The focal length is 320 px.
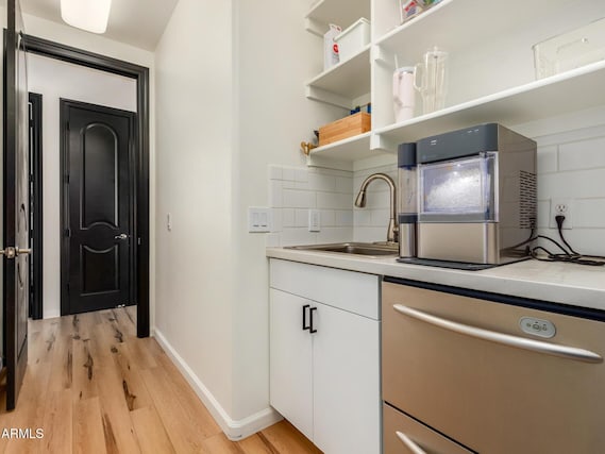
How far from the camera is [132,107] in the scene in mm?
3938

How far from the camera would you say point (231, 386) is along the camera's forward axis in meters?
1.53

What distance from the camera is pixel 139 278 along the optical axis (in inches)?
112

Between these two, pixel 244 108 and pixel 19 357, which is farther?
pixel 19 357

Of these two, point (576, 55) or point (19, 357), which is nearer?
point (576, 55)

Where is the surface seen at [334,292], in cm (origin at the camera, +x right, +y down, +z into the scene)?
(12, 25, 123)

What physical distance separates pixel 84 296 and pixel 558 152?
4332 mm

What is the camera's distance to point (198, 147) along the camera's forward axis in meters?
1.94

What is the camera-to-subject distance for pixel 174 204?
93.8 inches

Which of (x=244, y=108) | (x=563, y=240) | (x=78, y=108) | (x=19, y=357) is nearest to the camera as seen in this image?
(x=563, y=240)

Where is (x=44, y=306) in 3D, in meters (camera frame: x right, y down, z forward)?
(-2.73, 0.84, 3.45)

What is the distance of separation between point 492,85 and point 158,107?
253 centimetres

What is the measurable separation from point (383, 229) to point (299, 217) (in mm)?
482

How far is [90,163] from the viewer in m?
3.68

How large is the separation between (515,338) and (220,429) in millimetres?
1451

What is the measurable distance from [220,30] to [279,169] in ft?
2.50

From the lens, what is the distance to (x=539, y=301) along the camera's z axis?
0.68m

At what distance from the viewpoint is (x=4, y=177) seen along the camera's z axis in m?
1.71

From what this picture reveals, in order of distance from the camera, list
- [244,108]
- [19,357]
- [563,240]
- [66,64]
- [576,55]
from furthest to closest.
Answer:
1. [66,64]
2. [19,357]
3. [244,108]
4. [563,240]
5. [576,55]

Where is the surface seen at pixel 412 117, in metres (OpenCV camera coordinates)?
(0.44, -0.44, 1.28)

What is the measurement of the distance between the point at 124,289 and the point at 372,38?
3888mm

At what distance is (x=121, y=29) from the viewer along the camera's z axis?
2.59m

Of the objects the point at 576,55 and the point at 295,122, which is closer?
the point at 576,55
